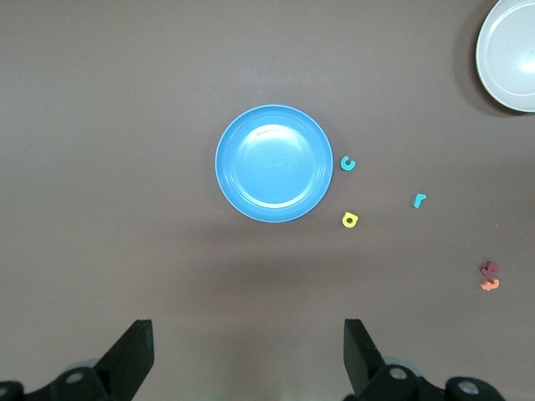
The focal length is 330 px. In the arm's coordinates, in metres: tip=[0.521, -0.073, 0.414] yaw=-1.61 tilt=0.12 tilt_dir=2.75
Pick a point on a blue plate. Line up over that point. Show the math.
Blue plate: at (272, 162)
Going straight down, the gripper lands at: (274, 191)
Offset right in the picture ≈ -0.002 m
Offset up in the picture ≈ 0.050 m
Picture right, in the arm's axes = (cos(yaw), sin(yaw)) = (cos(-1.61), sin(-1.61)) = (-0.039, -0.999)
Picture up, in the arm's axes = (-sin(yaw), cos(yaw)) = (0.999, -0.039)
Move = offset right · picture right + offset up · picture up = -0.002 · (-0.039, -0.999) + 0.050 · (0.999, -0.039) = (0.050, 0.000) m
Target = tip + move = (0.521, -0.073) + (0.050, 0.000) = (0.571, -0.073) m
Length of the move = √(0.050² + 0.000²) = 0.050 m
Already lined up (within 0.02 m)? 0.050 ≥ 0.02, so no
